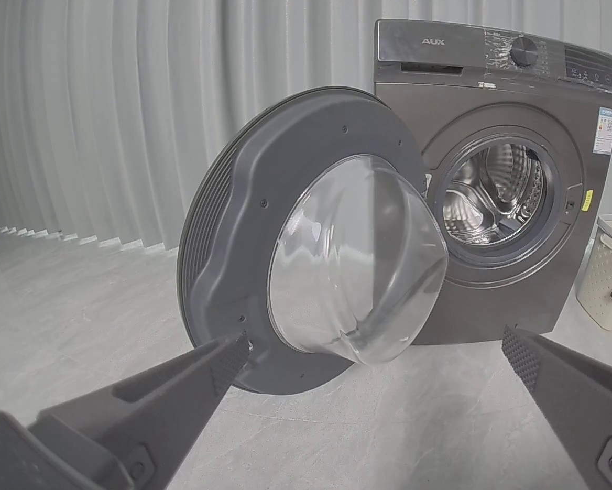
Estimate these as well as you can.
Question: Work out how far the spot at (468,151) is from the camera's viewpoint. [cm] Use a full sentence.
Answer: From where the picture was taken, the spot at (468,151) is about 45.4 cm away.

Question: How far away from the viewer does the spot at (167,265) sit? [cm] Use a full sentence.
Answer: From the lens, the spot at (167,265) is about 129.7 cm away.

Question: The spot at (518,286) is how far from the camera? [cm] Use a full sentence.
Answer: Seen from the camera, the spot at (518,286) lies at a depth of 57.3 cm.

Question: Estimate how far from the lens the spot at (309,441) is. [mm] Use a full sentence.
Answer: From the lens, the spot at (309,441) is about 577 mm away.

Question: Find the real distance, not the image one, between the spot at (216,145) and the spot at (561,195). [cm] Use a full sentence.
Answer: The segment joining the spot at (216,145) and the spot at (561,195) has a length of 118.2 cm.

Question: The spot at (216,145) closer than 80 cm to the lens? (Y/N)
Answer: N

